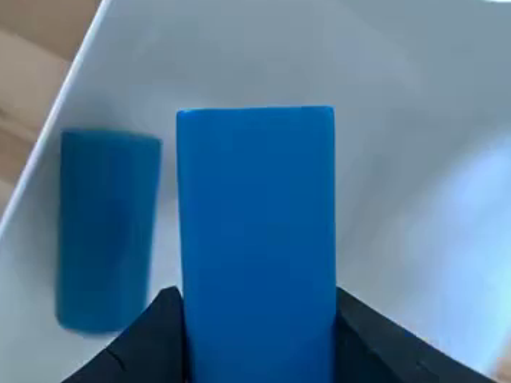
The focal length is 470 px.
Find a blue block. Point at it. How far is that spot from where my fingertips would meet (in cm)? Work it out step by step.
Where the fingertips would meet: pixel (252, 308), depth: about 10.9 cm
Blue block: pixel (257, 151), depth: about 8.3 cm
Forward = object depth - fingertip depth = 8.3 - 10.9 = -2.6 cm
Right of the fingertips: about -0.2 cm
Down from the fingertips: about -3.2 cm
Distance = sqrt(forward^2 + right^2 + down^2) = sqrt((-2.6)^2 + (-0.2)^2 + (-3.2)^2) = 4.1 cm
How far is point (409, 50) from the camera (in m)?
0.180
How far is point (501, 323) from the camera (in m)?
0.144
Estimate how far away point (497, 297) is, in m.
0.147
